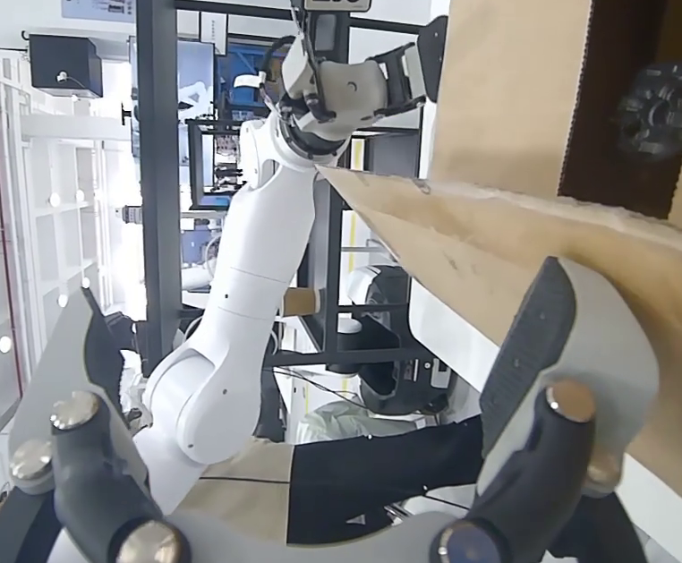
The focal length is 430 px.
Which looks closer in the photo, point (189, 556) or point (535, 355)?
point (189, 556)

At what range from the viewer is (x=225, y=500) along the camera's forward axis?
3.518ft

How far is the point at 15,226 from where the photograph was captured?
424.3cm

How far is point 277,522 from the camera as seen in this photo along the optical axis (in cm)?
101.9

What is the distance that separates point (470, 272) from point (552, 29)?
0.131 m

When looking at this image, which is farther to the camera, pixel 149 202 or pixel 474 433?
pixel 474 433

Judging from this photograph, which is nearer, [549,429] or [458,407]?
[549,429]

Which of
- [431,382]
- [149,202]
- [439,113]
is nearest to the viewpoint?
[439,113]

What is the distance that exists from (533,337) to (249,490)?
115.1 cm

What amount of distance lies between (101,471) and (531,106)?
22.1 cm

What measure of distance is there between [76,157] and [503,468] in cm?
590.7

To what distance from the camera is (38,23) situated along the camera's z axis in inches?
107.78

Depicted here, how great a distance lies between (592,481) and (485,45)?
23.2cm

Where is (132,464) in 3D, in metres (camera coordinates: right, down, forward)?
(-0.037, 0.033, 0.079)

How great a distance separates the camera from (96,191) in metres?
5.014

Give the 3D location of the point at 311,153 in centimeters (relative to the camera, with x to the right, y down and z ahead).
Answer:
(-3.1, -11.4, 39.8)

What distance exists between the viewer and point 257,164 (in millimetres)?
443

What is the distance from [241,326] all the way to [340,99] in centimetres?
26.5

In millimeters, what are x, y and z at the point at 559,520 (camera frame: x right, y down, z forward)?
(33, 36, 68)

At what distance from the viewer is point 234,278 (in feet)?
1.528

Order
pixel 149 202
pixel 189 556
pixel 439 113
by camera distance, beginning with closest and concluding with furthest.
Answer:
1. pixel 189 556
2. pixel 439 113
3. pixel 149 202

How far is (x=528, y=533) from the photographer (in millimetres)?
65

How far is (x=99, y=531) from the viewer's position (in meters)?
0.063
